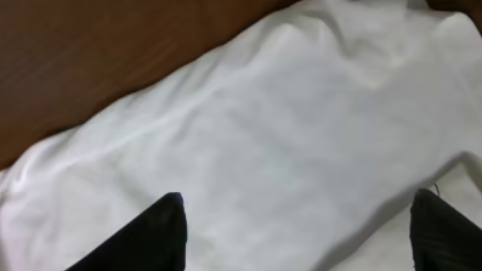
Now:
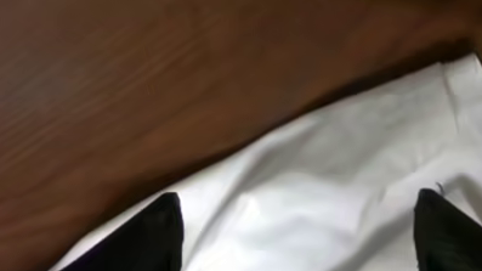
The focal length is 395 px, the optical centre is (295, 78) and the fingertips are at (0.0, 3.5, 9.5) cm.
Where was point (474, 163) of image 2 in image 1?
[475, 139]
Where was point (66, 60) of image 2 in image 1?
[74, 48]
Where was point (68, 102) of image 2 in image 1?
[78, 87]
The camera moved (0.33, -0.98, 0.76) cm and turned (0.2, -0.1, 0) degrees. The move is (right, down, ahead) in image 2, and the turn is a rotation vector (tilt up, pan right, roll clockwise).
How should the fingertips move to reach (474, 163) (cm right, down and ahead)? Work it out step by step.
Match in image 1: (475, 139)
Lens distortion: small
Without the rotation = (475, 139) rotated by (-0.2, 0.1, 0) degrees = (476, 140)
Parallax in y = 140 - 163 = -23 px
Pixels from centre = 140 - 78 = 62 px
Depth = (focal length * move down - pixels from centre * move ahead) / parallax = (395 * (-0.98) - 62 * 0.76) / (-23) = (-387.1 - 47.12) / (-23) = -434.22 / (-23) = 18.9 cm
Right of the camera = (x - centre x) * depth / focal length = (474 - 295) * 18.9 / 395 = 8.6 cm
Down from the camera = (y - centre y) * depth / focal length = (163 - 78) * 18.9 / 395 = 4.1 cm
From the fingertips = (right, down, depth) - fingertips = (8.6, 4.1, 18.9) - (0.0, 3.5, 9.5) = (8.6, 0.6, 9.4) cm
Between the fingers? no
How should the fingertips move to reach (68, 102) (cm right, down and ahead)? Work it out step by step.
Match in image 1: (78, 87)
Lens distortion: small
Without the rotation = (78, 87) rotated by (-0.2, 0.1, 0) degrees = (79, 88)
Parallax in y = 88 - 102 = -14 px
Pixels from centre = 88 - 78 = 10 px
Depth = (focal length * move down - pixels from centre * move ahead) / parallax = (395 * (-0.98) - 10 * 0.76) / (-14) = (-387.1 - 7.6) / (-14) = -394.7 / (-14) = 28.2 cm
Right of the camera = (x - centre x) * depth / focal length = (68 - 295) * 28.2 / 395 = -16.2 cm
Down from the camera = (y - centre y) * depth / focal length = (102 - 78) * 28.2 / 395 = 1.7 cm
From the fingertips = (right, down, depth) - fingertips = (-16.2, 1.7, 28.2) - (0.0, 3.5, 9.5) = (-16.2, -1.8, 18.7) cm
Between the fingers? no
